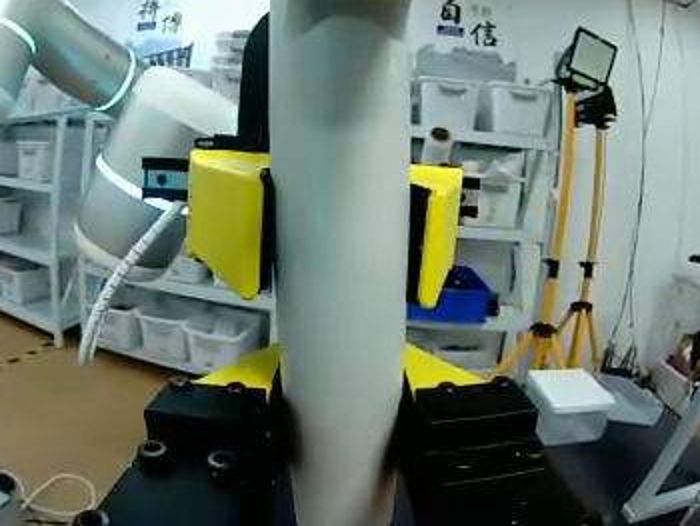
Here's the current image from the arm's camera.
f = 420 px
[request] If I'm looking through this camera, how far away is the surface at column 529, row 153?
[reply] 2.03 m.
[request] Given the surface at column 557, row 89 and the surface at column 547, row 153, return the one farther from the camera.
[reply] The surface at column 547, row 153.
[request] Distance of the surface at column 51, row 101 from the lens?
[reply] 1.88 m.
[request] depth of the surface at column 21, row 309
[reply] 2.14 m.
[request] The surface at column 575, row 483: more than 0.2 m from the lens or not?
[reply] Yes.
[request] What's the distance to the surface at column 521, row 151 from the camera position?
[reply] 1.71 m.
[request] Checking: how far is the surface at column 51, row 101 from the surface at column 575, row 483?
[reply] 2.75 m.
